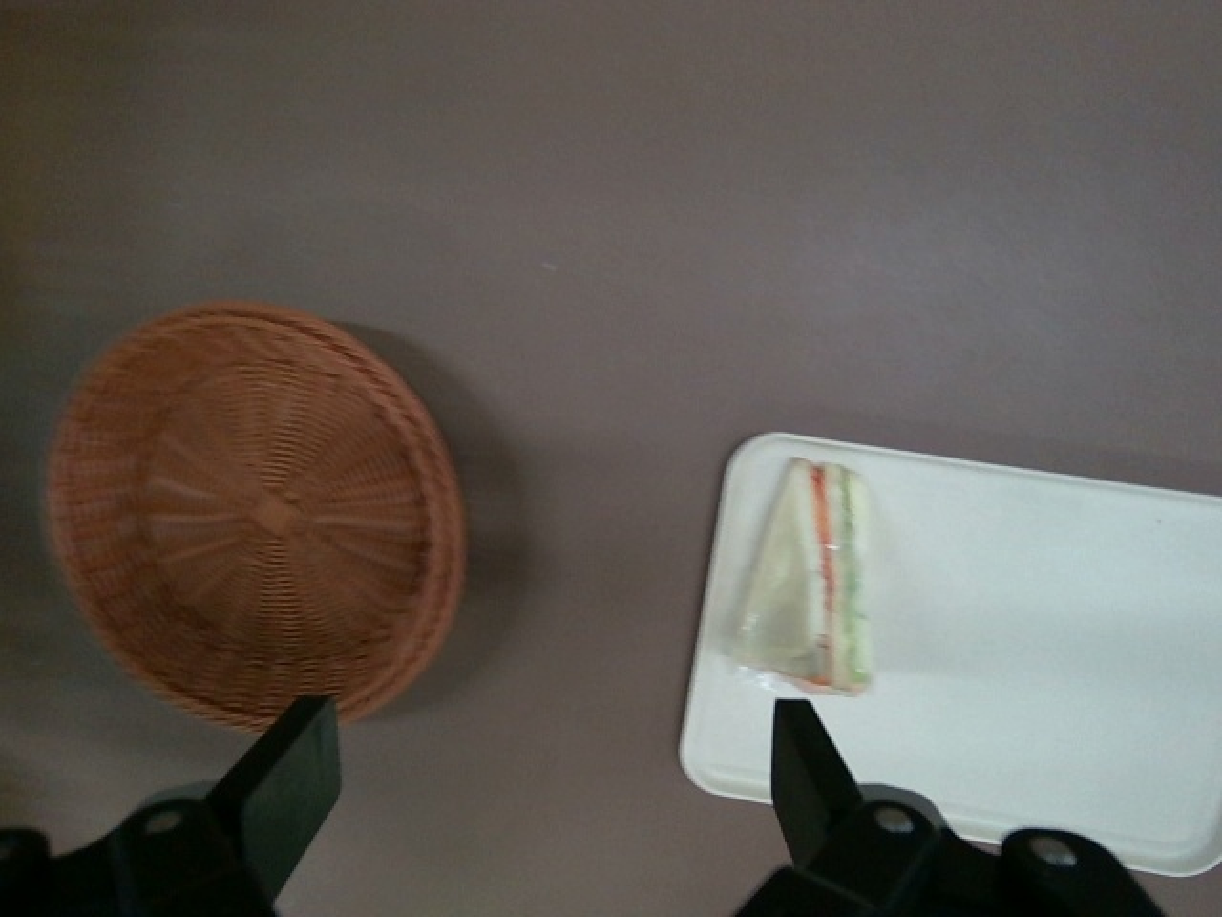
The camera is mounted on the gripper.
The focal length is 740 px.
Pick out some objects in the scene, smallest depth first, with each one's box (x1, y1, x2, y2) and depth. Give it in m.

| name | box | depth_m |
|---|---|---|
| white tray | [680, 434, 1222, 875] | 0.498 |
| wrapped sandwich | [731, 460, 871, 693] | 0.510 |
| brown wicker basket | [48, 302, 466, 730] | 0.528 |

